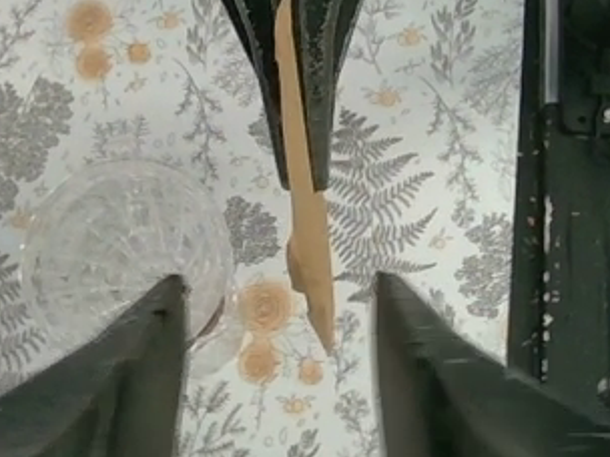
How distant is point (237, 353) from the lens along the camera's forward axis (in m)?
0.582

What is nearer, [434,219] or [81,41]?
[434,219]

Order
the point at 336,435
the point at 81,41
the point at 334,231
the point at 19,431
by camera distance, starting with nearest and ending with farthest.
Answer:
the point at 19,431, the point at 336,435, the point at 334,231, the point at 81,41

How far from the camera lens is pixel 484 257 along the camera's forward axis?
23.48 inches

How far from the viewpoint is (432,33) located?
0.645 meters

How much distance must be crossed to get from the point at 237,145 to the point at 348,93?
9.9 centimetres

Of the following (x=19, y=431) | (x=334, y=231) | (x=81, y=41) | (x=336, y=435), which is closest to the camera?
(x=19, y=431)

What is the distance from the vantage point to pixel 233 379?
0.578 metres

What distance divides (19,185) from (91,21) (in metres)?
0.154

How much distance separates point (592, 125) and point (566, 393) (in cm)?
20.5

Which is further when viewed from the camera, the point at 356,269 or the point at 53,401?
the point at 356,269

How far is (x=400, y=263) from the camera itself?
59.7 centimetres

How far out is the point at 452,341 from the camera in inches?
4.36

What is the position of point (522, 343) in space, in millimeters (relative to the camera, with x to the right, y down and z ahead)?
(158, 84, 581)

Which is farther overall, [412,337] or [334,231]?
[334,231]

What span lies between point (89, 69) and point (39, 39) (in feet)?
0.178

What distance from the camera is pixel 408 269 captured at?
0.594m

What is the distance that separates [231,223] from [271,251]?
0.127 ft

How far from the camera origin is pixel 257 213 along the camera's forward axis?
0.609m

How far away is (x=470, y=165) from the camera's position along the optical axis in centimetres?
61.5

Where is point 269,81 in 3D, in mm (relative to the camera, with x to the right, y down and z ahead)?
(-8, -33, 175)

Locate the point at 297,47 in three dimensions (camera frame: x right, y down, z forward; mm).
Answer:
(-2, -40, 171)

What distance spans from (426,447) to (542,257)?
1.751ft
